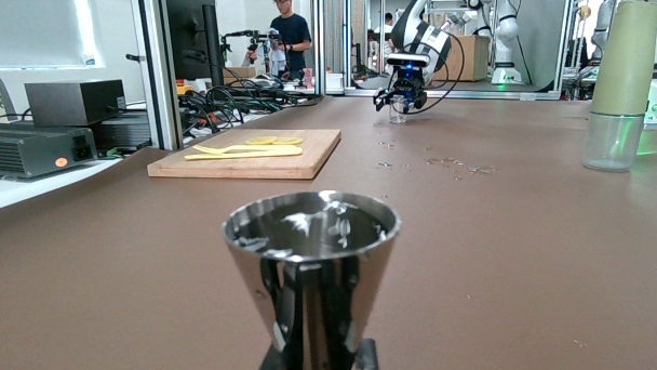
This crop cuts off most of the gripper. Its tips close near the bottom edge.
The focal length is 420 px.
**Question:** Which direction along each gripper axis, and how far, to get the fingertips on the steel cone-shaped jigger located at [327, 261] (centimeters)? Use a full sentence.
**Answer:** Expressed in the hand's own frame, the displacement to the steel cone-shaped jigger located at [327, 261] is 0.5 cm to the right, 5.5 cm up and 6.2 cm back.

